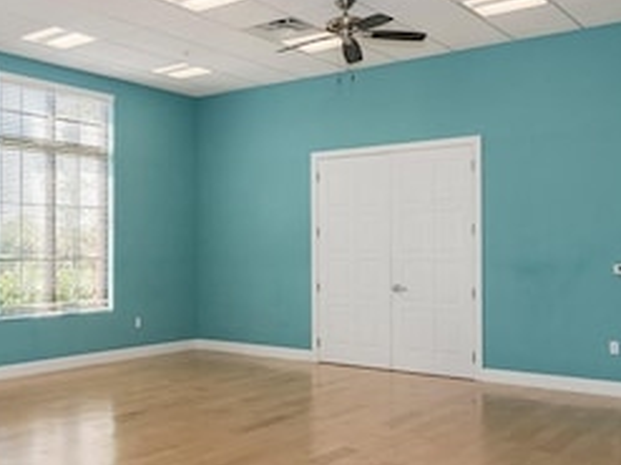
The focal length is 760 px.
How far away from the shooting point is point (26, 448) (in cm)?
483

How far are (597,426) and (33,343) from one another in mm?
5491

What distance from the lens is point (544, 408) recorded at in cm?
675

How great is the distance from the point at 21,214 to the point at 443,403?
15.6 ft

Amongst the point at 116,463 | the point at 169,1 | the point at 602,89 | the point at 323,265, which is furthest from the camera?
the point at 323,265

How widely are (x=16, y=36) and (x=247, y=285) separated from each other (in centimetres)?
419

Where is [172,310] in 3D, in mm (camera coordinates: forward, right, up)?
(9881, -1834, -1030)

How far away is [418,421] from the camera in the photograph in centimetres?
610

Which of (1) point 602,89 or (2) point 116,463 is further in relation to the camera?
(1) point 602,89

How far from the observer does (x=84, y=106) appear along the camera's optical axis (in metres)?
8.97

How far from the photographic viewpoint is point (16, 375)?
7.65 m

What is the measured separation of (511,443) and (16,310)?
203 inches

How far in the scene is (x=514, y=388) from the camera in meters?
7.74

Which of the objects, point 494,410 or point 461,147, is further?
point 461,147

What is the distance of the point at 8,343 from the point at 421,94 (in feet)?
16.9

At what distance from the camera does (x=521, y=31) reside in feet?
26.0

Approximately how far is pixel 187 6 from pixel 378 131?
121 inches

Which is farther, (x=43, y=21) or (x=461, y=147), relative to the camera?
(x=461, y=147)

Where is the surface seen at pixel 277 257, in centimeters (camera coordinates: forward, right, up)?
(974, -45, -34)

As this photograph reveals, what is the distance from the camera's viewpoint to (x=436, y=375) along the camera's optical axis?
840 centimetres

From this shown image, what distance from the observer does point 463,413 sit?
646 centimetres

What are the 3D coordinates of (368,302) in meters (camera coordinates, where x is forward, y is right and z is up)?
(9.03, 0.63, -0.84)

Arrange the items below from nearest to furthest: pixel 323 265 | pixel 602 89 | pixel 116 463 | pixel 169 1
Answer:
pixel 116 463 → pixel 169 1 → pixel 602 89 → pixel 323 265
